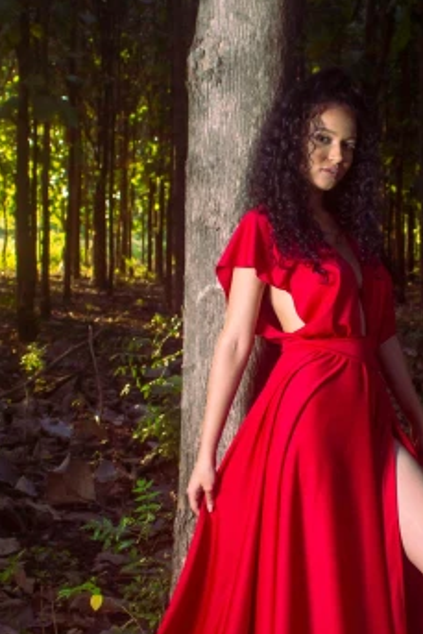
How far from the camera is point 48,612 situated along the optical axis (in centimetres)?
450

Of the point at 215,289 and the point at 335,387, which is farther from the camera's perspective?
the point at 215,289

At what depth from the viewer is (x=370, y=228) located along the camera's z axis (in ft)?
11.3

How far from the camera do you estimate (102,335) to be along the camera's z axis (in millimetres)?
10593

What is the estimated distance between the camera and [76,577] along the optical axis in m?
4.87

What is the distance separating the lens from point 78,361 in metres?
8.42

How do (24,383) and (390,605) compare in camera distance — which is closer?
(390,605)

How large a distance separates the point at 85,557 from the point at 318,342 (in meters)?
2.34

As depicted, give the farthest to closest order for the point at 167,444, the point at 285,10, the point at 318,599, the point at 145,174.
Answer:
the point at 145,174
the point at 167,444
the point at 285,10
the point at 318,599

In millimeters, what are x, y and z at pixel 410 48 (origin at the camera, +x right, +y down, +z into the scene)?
(2783, -3740, 15472)

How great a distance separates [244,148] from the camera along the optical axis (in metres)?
3.66

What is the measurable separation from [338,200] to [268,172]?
268 millimetres

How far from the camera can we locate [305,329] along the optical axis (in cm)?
325

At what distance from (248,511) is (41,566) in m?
2.06

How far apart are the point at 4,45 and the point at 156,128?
35.1ft

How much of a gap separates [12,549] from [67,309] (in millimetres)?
11477

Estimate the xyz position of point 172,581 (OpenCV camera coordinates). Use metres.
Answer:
(-0.14, 0.95, 4.08)

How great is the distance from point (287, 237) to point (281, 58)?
0.76m

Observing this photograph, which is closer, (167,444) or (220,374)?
(220,374)

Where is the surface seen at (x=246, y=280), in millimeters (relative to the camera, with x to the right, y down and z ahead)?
(104, -108, 3294)

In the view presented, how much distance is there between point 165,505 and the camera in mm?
5639

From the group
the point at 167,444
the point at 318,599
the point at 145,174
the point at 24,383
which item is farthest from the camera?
the point at 145,174

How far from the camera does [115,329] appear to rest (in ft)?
39.9
